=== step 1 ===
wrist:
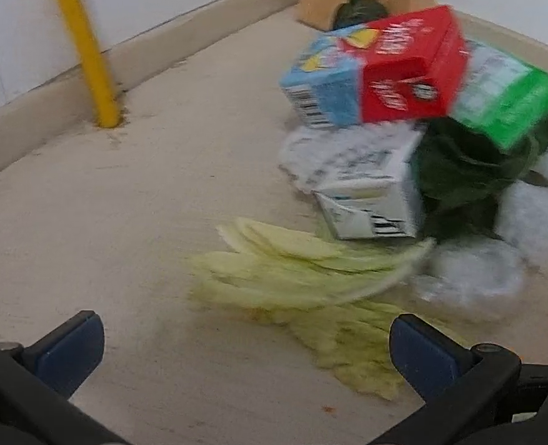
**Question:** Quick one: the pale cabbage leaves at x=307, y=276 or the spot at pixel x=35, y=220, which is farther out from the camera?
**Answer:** The spot at pixel x=35, y=220.

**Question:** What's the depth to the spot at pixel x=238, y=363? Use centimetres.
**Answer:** Around 23.2 centimeters.

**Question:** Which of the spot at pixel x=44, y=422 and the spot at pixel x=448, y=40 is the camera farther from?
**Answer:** The spot at pixel x=448, y=40.

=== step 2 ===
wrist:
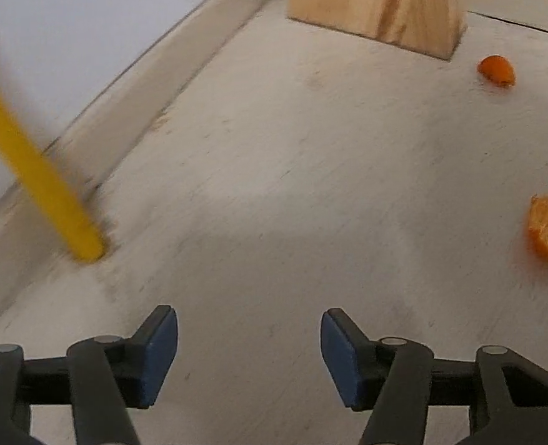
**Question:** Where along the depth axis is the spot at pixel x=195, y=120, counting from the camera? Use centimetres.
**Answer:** Around 32.3 centimeters.

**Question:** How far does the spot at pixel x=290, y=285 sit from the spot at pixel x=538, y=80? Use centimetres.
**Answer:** Around 28.0 centimeters.

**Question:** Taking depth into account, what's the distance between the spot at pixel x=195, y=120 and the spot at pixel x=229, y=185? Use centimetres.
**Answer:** Around 7.2 centimeters.

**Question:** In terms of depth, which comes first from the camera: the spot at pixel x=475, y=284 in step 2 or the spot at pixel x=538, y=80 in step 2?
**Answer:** The spot at pixel x=475, y=284 in step 2.

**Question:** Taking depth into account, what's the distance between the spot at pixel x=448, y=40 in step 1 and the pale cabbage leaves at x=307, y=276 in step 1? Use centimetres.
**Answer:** Around 15.8 centimeters.

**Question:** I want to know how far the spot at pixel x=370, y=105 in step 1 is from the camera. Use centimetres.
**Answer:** Around 27.0 centimeters.

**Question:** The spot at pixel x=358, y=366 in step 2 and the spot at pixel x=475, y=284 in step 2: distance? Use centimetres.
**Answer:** Around 14.7 centimeters.

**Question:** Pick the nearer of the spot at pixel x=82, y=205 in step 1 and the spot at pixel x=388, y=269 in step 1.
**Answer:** The spot at pixel x=388, y=269 in step 1.

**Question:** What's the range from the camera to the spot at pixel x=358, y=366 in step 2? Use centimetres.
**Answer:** Around 10.6 centimeters.

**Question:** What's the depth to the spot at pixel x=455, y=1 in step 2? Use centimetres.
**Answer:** Around 33.5 centimeters.

